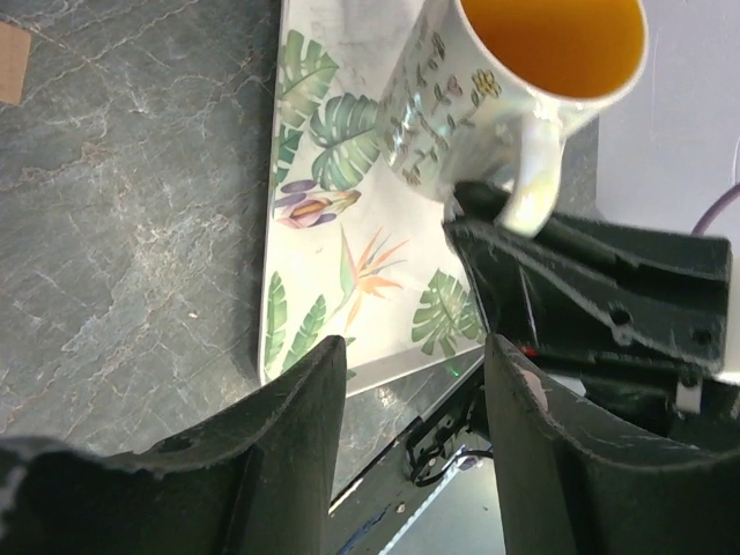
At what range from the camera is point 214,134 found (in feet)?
0.85

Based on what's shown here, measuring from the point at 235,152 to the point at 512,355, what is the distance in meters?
0.20

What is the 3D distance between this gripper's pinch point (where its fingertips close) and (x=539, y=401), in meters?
0.06

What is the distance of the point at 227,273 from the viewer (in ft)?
0.94

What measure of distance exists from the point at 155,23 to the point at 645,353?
0.25 metres

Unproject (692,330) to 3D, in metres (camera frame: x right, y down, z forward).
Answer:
(0.130, 0.021, 0.188)

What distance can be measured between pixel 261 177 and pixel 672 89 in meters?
0.45

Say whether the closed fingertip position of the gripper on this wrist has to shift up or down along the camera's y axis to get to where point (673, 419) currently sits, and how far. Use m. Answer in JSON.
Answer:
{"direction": "down", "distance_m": 0.057}

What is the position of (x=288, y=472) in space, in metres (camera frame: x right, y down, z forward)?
(-0.013, 0.032, 0.084)

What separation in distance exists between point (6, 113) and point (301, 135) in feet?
0.42

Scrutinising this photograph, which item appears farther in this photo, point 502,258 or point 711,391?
point 711,391

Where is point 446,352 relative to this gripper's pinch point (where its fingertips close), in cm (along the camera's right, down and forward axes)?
(5.6, 4.7, 29.0)

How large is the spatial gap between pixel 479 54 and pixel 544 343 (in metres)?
0.13

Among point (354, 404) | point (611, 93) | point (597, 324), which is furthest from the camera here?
point (354, 404)

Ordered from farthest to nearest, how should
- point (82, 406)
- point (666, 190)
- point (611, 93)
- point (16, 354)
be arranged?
1. point (666, 190)
2. point (82, 406)
3. point (16, 354)
4. point (611, 93)

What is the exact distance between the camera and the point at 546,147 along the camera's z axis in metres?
0.18

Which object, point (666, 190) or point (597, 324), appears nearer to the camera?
point (597, 324)

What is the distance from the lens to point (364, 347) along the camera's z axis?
37.9 cm

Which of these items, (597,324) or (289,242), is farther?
(289,242)

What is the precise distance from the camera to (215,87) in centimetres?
25.0

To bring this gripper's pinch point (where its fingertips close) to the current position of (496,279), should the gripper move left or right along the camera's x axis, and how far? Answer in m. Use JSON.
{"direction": "right", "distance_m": 0.041}

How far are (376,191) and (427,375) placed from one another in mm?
199

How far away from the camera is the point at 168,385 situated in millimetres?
285

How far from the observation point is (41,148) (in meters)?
0.21

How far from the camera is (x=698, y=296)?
20.3 centimetres

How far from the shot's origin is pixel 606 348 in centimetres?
20.9

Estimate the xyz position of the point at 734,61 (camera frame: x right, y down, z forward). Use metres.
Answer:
(0.345, -0.204, 0.437)
